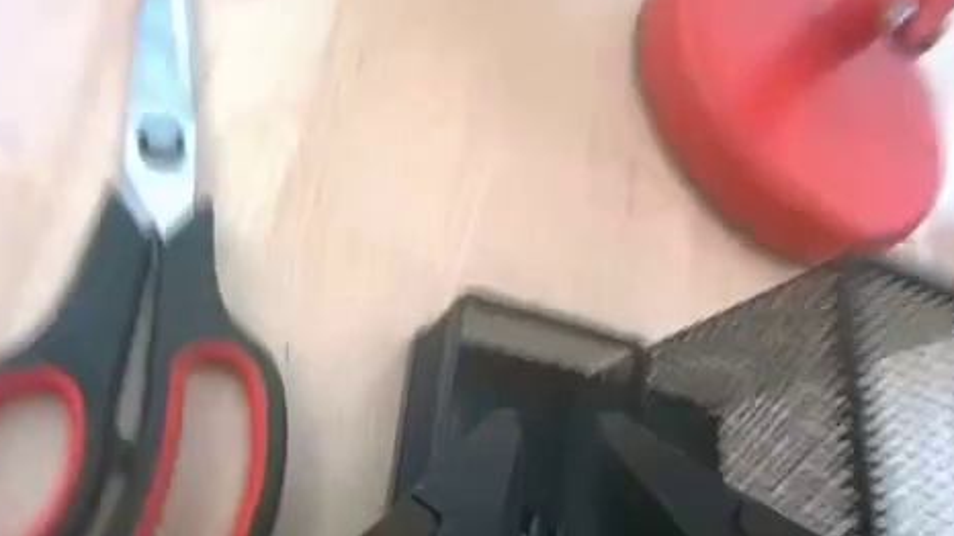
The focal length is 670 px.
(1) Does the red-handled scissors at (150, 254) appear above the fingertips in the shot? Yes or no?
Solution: Yes.
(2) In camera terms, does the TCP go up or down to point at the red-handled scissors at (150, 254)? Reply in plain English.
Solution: Up, in the camera frame.
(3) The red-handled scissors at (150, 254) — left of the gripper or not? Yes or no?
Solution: Yes
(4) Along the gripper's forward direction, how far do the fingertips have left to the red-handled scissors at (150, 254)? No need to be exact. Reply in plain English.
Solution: Approx. 6 cm.
